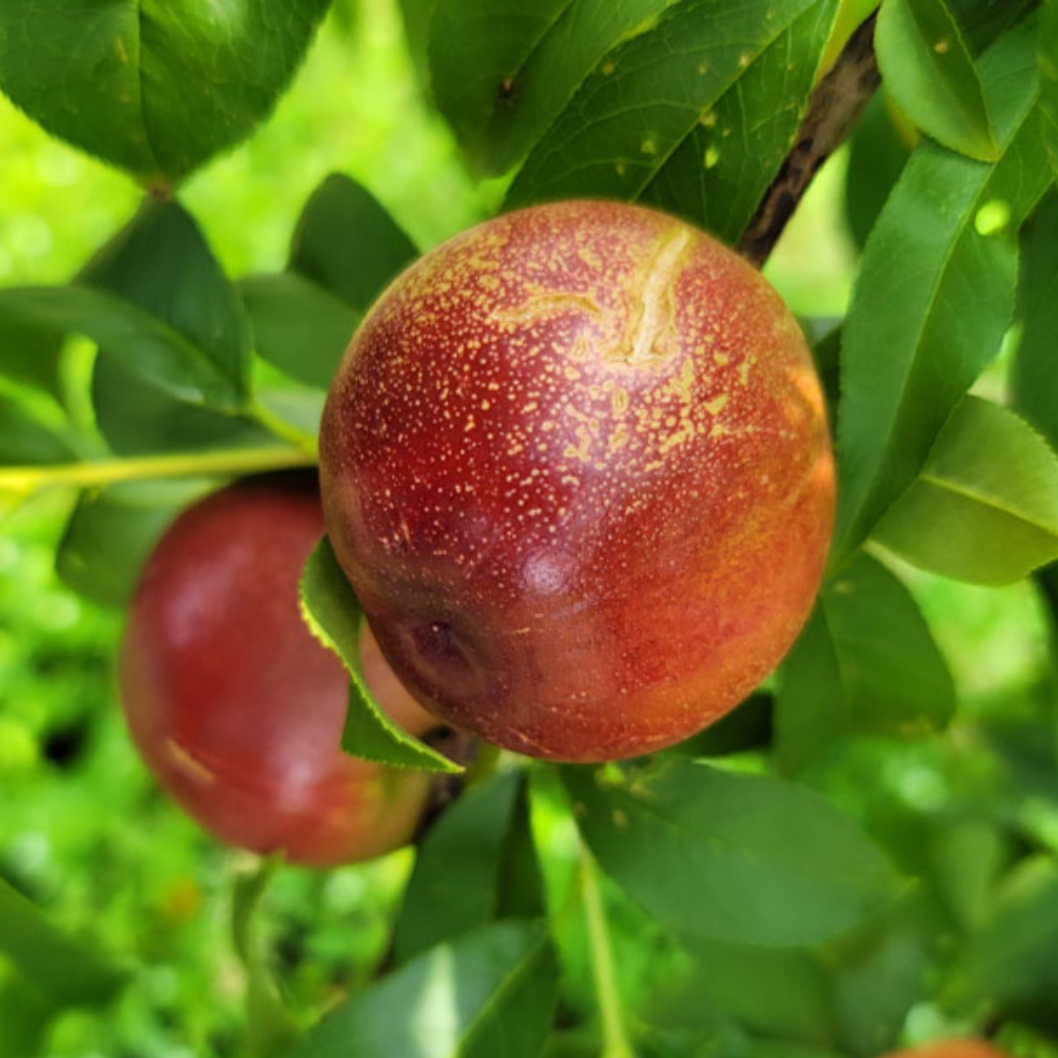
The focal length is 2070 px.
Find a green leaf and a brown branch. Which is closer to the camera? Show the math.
Green leaf: pixel (931, 293), depth ≈ 21.8 cm
Brown branch: pixel (814, 140), depth ≈ 24.1 cm
Comparison: 21.8 < 24.1
Closer to the camera: green leaf
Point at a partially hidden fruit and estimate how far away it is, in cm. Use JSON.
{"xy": [577, 478], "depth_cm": 21.2}
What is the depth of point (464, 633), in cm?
22.3
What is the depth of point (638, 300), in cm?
21.8
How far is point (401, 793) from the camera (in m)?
0.30
